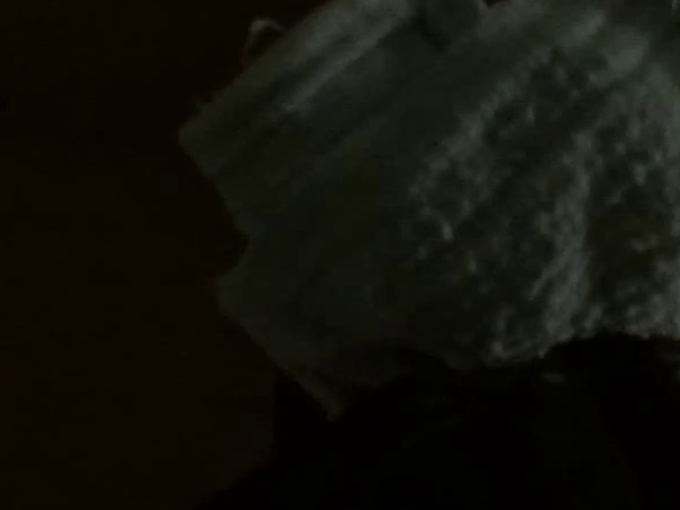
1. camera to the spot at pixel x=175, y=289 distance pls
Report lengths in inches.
about 12.3 in
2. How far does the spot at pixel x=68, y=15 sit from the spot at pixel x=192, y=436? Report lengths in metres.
about 0.160 m
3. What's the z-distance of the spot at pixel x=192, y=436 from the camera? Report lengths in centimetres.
about 33.2 cm
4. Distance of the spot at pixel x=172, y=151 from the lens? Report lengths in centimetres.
about 29.7 cm
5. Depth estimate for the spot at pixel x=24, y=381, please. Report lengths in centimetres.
about 33.2 cm
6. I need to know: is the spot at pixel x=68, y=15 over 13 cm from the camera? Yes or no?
yes
